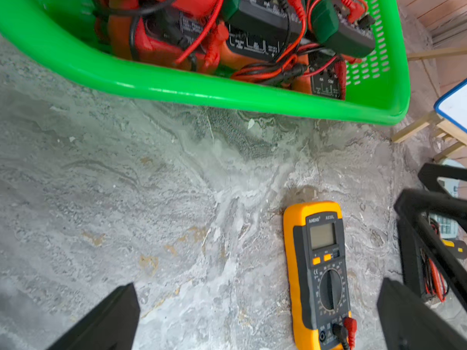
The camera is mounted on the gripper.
- which direction should the gripper slide sideways so it gets closer to the yellow multimeter at (x=311, y=220)?
- right
- What horizontal direction in the frame should the green meter at (x=347, y=37) be shifted so that it lines up with the gripper?
- left
- In this photo, which way must the yellow multimeter at (x=311, y=220) travel vertically to reach the green meter at (x=347, y=37): up or down?
- up
- Picture the gripper moving 70 mm forward the way it points: would its fingertips end up past the yellow multimeter at (x=311, y=220)? Answer yes or no.
- no
